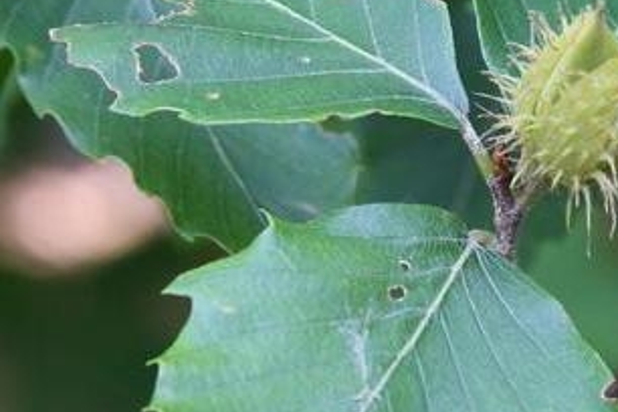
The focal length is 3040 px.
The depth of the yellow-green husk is 13.7in.
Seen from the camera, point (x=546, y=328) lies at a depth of 13.8in.
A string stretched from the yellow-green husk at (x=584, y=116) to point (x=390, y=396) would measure 1.6in.
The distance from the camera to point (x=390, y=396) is 13.4in.
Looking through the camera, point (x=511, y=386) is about 13.6in away.
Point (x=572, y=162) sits 13.9in from the camera.
